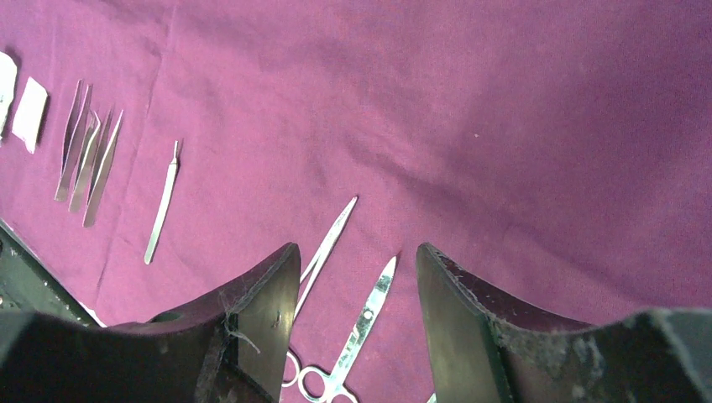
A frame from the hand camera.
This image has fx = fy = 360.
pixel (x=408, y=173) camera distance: 22.6 centimeters
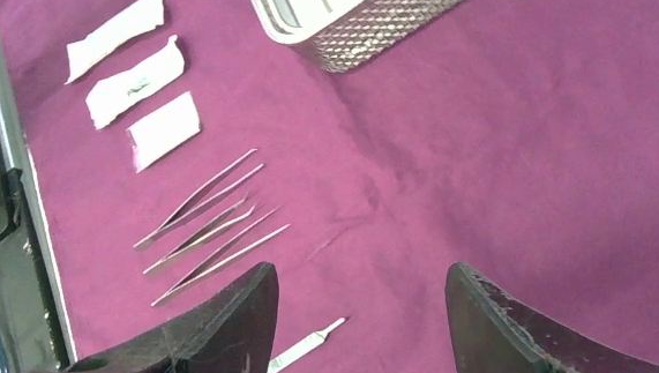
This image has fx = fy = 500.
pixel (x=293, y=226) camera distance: 37.2 centimeters
